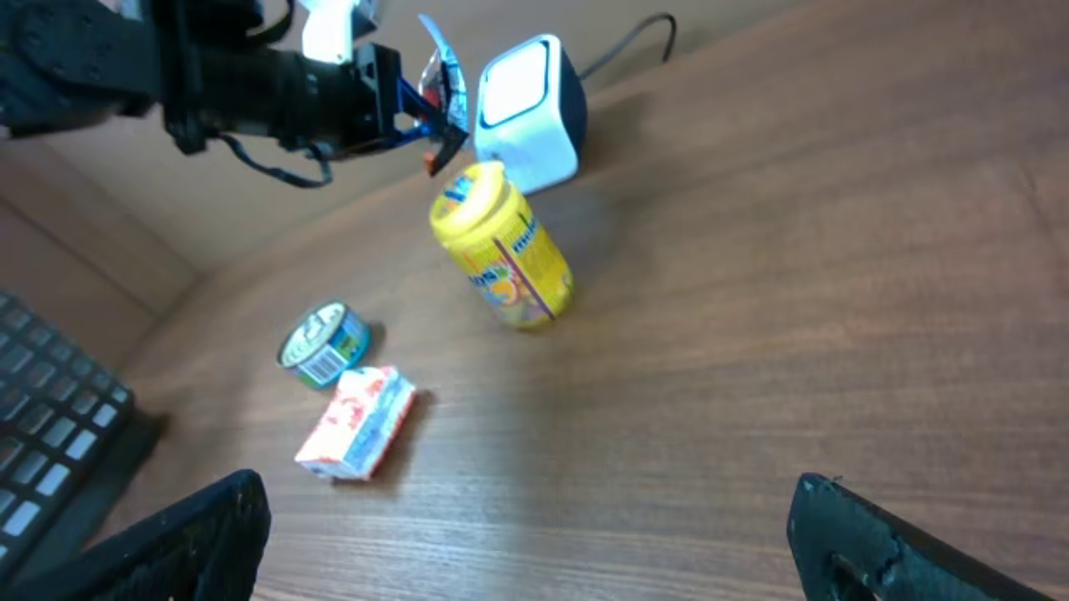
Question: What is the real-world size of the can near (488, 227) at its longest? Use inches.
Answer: 4.1

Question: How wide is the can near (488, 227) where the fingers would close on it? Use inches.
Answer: 2.0

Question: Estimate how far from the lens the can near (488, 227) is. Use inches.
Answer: 11.8

